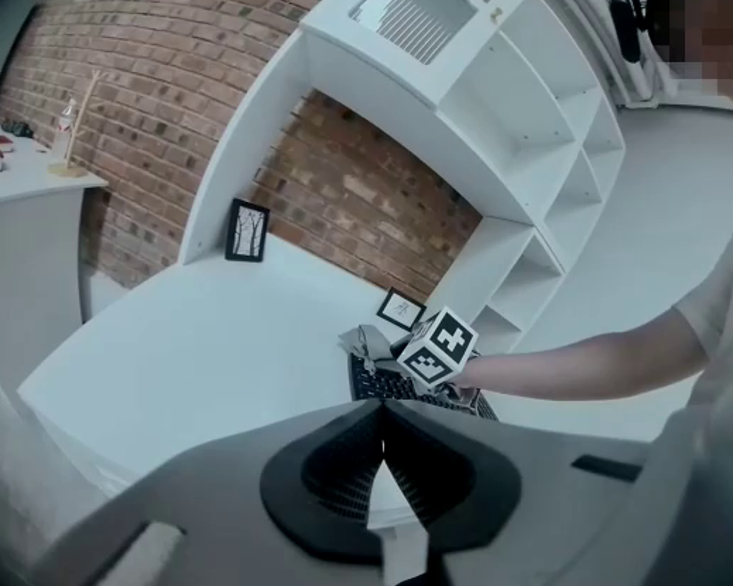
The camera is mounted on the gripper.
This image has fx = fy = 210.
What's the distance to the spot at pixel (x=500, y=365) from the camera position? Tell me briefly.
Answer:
Around 0.259 m.
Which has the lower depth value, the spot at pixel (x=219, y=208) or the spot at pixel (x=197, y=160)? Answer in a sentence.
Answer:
That's the spot at pixel (x=219, y=208).
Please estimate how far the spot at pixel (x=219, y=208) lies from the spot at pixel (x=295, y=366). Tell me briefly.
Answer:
Straight line: 0.392 m.
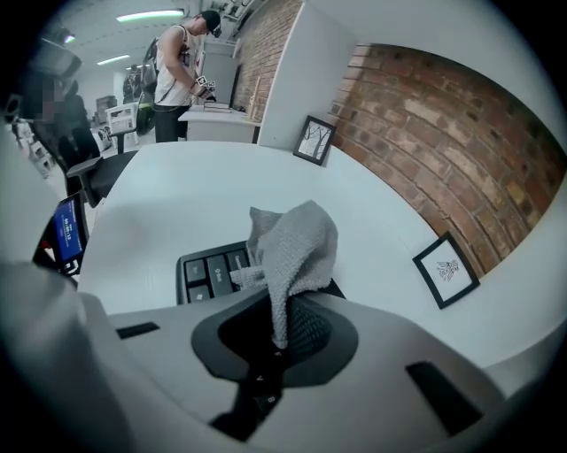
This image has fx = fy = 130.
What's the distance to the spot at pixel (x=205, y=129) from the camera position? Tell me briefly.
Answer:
Around 0.715 m.
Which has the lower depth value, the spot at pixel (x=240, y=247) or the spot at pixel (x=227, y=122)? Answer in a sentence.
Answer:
That's the spot at pixel (x=240, y=247).
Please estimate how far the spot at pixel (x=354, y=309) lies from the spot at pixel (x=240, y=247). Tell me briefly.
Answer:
Straight line: 0.113 m.
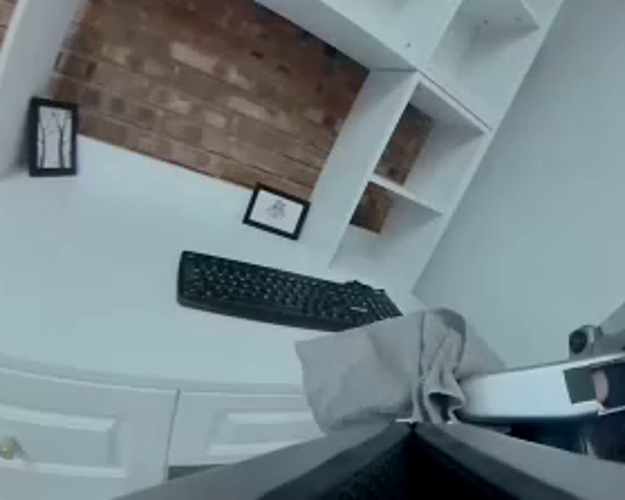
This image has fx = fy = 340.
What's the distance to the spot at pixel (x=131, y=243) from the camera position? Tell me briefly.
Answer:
Around 0.573 m.
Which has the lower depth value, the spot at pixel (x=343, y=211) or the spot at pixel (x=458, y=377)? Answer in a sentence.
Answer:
That's the spot at pixel (x=458, y=377).
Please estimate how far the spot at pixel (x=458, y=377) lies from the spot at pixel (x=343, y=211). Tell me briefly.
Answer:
Straight line: 0.636 m.
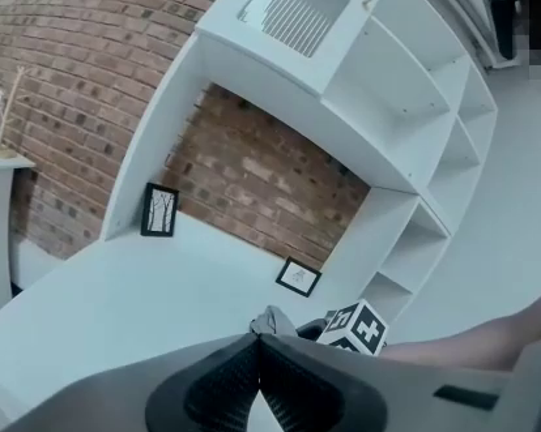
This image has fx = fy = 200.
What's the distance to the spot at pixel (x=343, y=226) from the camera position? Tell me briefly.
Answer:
Around 0.851 m.
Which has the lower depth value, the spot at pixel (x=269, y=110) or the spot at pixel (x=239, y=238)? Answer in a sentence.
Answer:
That's the spot at pixel (x=269, y=110).
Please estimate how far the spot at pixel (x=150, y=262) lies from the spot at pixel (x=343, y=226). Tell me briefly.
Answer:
Straight line: 0.750 m.
